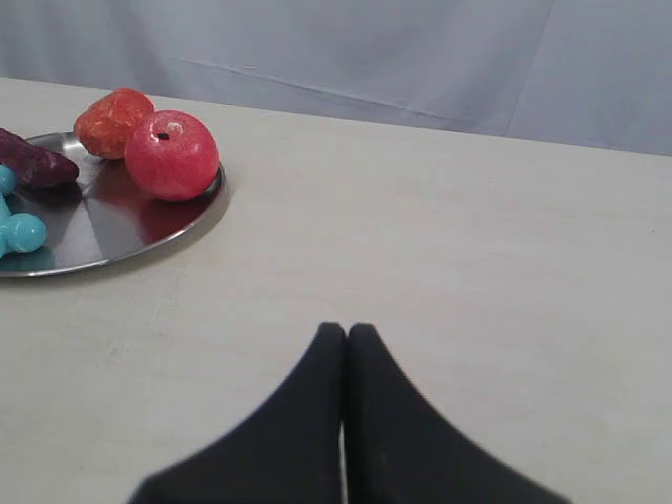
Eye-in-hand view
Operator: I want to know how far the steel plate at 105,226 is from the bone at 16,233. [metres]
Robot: 0.067
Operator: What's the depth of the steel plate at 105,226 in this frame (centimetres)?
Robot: 45.2
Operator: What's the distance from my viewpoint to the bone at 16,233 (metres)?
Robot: 0.407
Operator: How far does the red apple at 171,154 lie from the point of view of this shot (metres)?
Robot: 0.448
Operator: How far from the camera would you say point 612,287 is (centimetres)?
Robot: 42.1
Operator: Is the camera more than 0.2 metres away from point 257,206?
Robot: Yes
